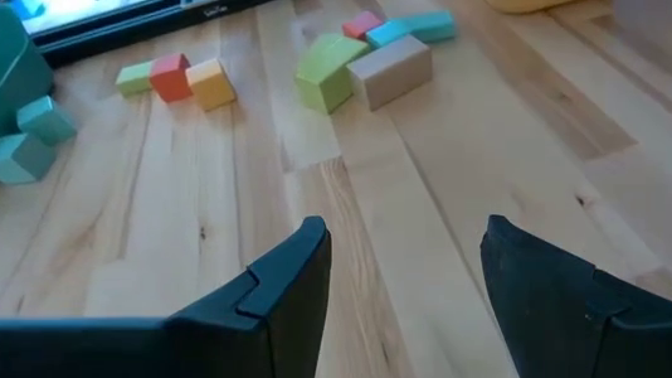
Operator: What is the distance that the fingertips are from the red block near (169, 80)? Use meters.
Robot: 0.333 m
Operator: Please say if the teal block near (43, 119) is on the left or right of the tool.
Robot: left
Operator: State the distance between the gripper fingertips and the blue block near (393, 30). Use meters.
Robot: 0.264 m
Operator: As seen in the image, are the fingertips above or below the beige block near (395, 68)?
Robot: below
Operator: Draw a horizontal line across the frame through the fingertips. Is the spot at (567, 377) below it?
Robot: yes
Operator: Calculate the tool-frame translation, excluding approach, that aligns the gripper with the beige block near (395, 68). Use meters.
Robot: right: 0.011 m, up: 0.020 m
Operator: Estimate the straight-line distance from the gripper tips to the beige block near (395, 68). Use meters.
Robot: 0.219 m
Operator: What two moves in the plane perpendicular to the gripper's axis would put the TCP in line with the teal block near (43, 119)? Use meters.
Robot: left: 0.295 m, down: 0.025 m
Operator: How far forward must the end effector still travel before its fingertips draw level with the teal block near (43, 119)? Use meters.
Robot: 0.249 m
